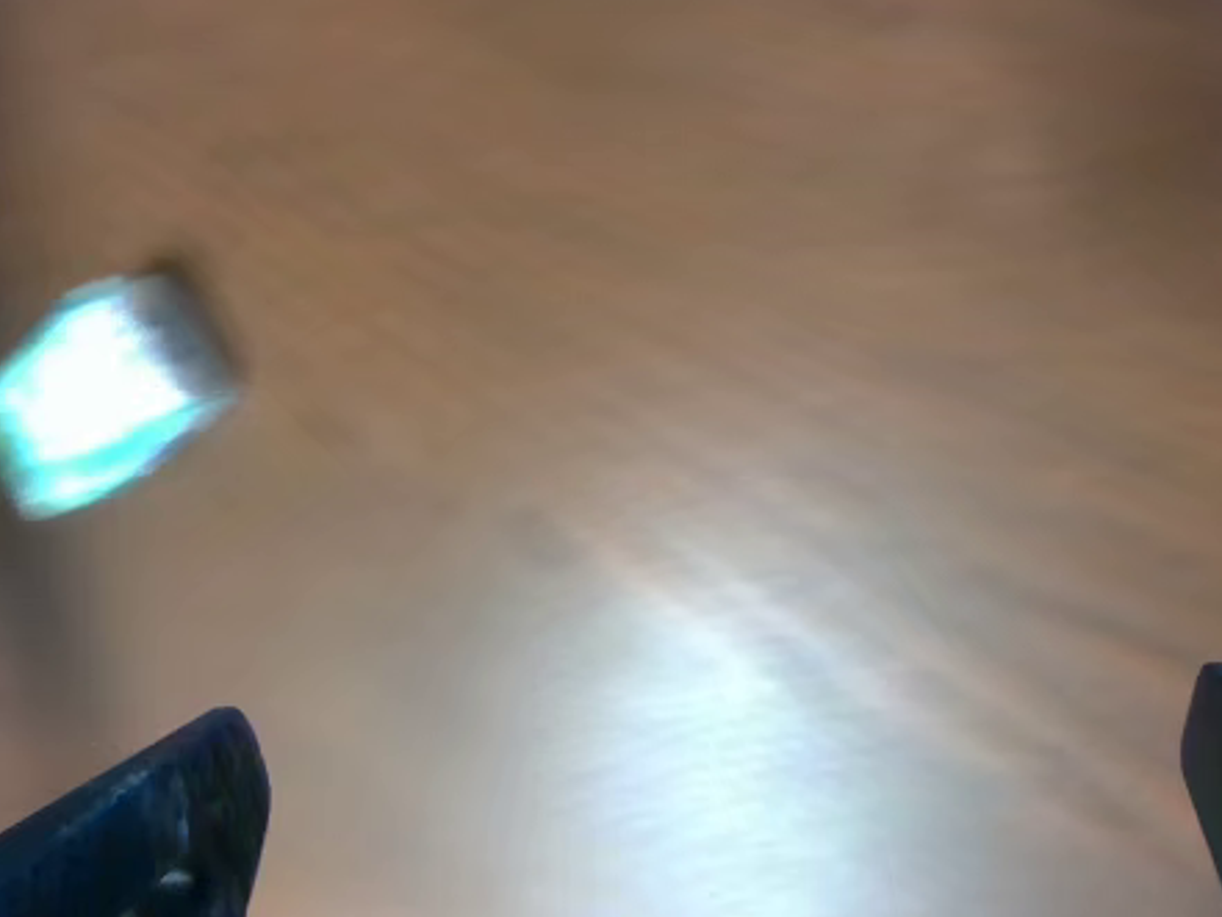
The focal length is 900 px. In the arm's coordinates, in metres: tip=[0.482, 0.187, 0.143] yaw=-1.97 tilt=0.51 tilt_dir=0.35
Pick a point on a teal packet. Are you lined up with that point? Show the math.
Teal packet: pixel (109, 389)
Spot straight below the gripper: (911, 540)
Gap right in the picture ≈ -0.263 m
Gap up in the picture ≈ 0.039 m
Picture right, in the arm's axes = (cos(yaw), sin(yaw)) = (cos(-1.97), sin(-1.97)) = (-0.389, -0.921)
Picture up, in the arm's axes = (-sin(yaw), cos(yaw)) = (0.921, -0.389)
Move = gap right * picture right + gap up * picture up = -0.263 * (-0.389, -0.921) + 0.039 * (0.921, -0.389) = (0.138, 0.227) m
New position = tip + move = (0.482, 0.187) + (0.138, 0.227) = (0.620, 0.414) m
Distance to move = sqrt(0.138^2 + 0.227^2) = 0.266 m
Lined up (within 0.02 m)? 0.266 >= 0.02, so no
